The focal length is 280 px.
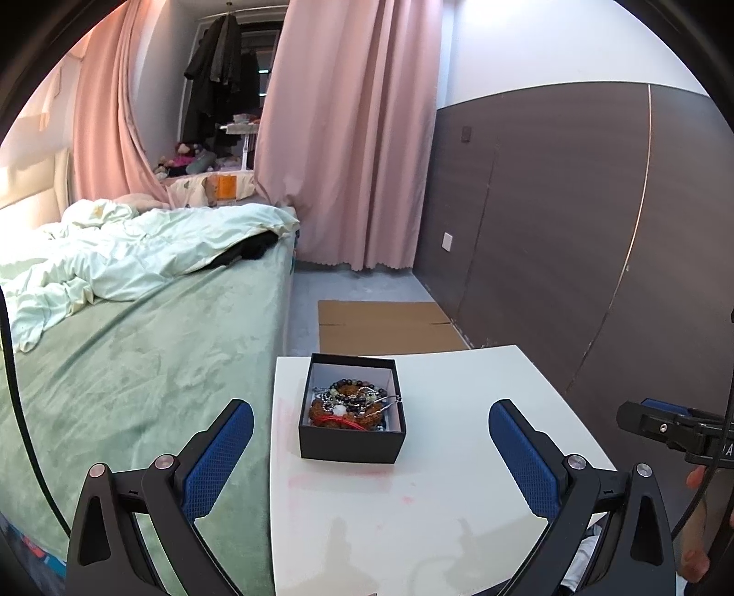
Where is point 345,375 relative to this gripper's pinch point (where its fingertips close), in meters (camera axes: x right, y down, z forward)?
(-0.029, 0.035, 0.213)

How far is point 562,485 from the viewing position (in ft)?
0.179

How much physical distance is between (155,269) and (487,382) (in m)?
0.740

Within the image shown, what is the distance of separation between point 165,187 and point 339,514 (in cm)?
191.3

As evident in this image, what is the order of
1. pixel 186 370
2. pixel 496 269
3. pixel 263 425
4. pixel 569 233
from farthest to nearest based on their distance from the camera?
pixel 496 269
pixel 569 233
pixel 186 370
pixel 263 425

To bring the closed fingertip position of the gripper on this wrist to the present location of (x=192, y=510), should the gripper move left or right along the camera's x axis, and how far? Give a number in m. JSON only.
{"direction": "left", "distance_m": 0.049}

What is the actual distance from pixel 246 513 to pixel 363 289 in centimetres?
147.0

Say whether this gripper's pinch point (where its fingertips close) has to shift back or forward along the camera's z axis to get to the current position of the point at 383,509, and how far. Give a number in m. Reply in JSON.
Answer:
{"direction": "forward", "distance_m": 0.094}

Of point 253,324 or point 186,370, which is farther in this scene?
point 253,324

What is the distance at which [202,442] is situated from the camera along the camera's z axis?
74 millimetres

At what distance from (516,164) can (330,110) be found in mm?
1030

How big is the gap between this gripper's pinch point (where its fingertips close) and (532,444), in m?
0.078

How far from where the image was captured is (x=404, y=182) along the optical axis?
1511mm

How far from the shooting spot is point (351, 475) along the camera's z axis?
10.02 inches

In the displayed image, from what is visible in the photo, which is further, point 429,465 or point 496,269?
point 496,269

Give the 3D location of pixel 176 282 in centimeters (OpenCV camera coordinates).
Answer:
(-45.9, -8.6, 55.8)

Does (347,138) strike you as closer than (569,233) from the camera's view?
No

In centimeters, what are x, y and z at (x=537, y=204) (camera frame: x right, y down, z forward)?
(57.1, -38.8, 78.1)

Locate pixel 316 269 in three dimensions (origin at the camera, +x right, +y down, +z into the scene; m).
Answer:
(-0.341, -0.319, 1.800)

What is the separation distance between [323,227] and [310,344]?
78.1 cm

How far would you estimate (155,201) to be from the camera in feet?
3.644

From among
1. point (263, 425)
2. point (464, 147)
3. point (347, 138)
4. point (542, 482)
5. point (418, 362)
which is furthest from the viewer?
point (347, 138)

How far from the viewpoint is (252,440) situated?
27.5 centimetres

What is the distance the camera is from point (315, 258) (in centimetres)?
170.5

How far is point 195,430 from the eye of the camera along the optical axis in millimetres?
263

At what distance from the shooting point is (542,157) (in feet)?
2.331

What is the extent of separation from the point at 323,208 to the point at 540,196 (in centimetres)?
115.3
